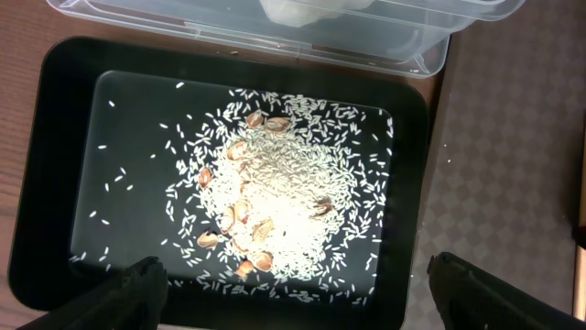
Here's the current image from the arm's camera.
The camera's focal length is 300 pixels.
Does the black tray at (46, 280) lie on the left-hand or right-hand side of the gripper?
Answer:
Left
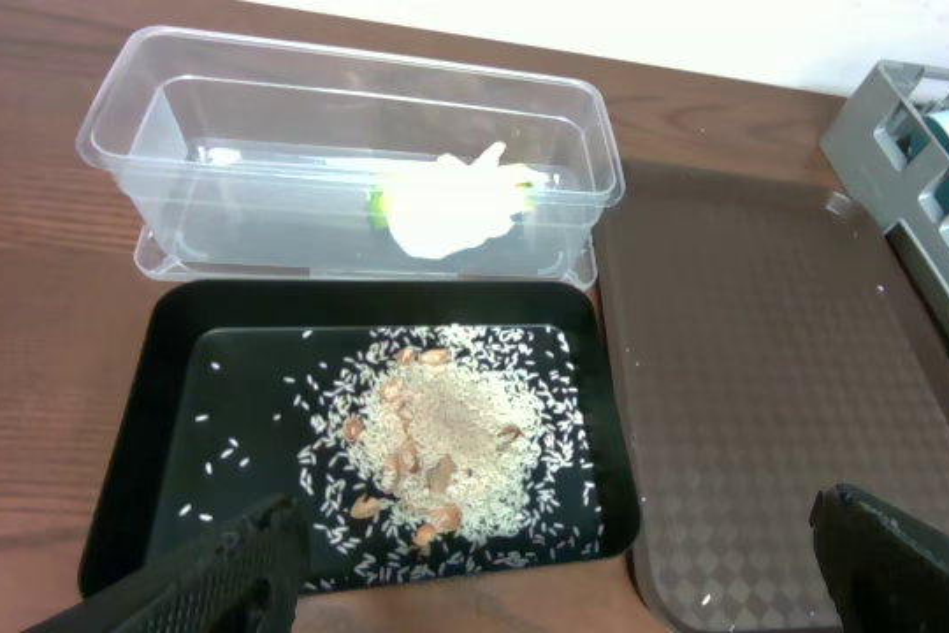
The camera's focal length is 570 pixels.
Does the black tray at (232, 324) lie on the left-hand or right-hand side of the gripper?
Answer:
Left
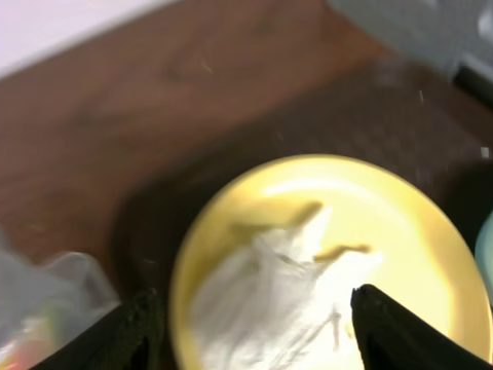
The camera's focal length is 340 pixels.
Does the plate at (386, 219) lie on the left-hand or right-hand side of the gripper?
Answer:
Right
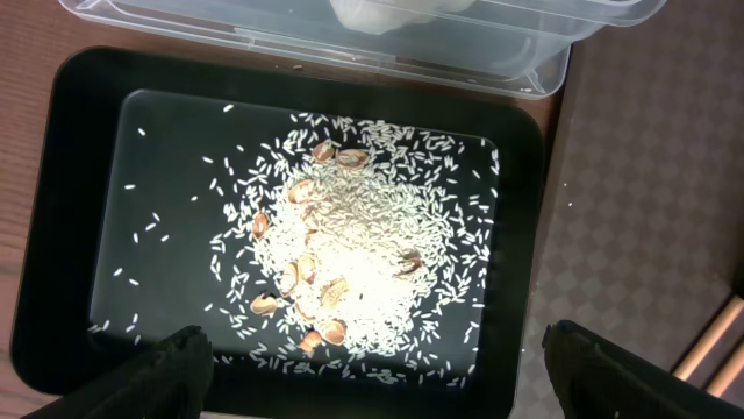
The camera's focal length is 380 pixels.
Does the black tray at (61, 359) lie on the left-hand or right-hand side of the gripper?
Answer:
Left
